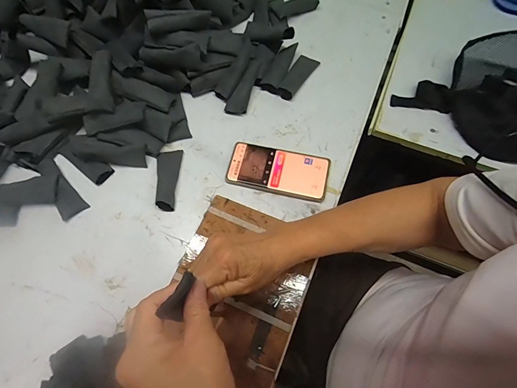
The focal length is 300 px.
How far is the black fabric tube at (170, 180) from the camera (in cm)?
47.4
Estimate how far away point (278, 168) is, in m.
0.474
